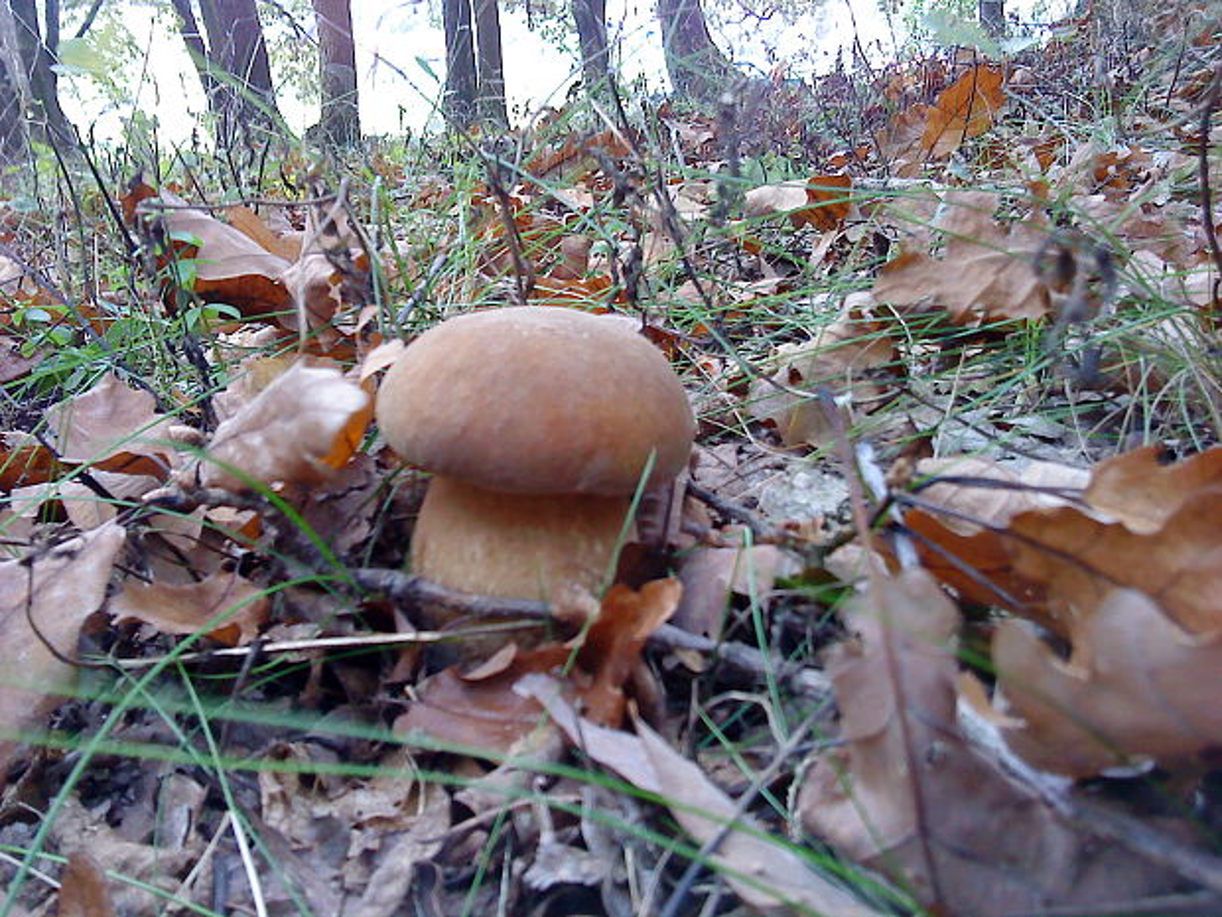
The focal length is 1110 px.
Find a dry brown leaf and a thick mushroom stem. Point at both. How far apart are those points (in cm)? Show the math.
Dry brown leaf: at (584, 665), depth: about 28.6 cm
Thick mushroom stem: at (517, 541), depth: about 30.4 cm
Difference in the image plane: about 3.6 cm
Depth difference = 30.4 - 28.6 = 1.8 cm
Straight-line distance = sqrt(difference in the image plane^2 + depth difference^2) = sqrt(3.6^2 + 1.8^2) = 4.0 cm
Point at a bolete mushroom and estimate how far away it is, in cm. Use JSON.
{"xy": [531, 444], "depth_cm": 27.6}
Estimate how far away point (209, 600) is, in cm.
31.9
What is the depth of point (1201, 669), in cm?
19.9
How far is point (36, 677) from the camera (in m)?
0.29
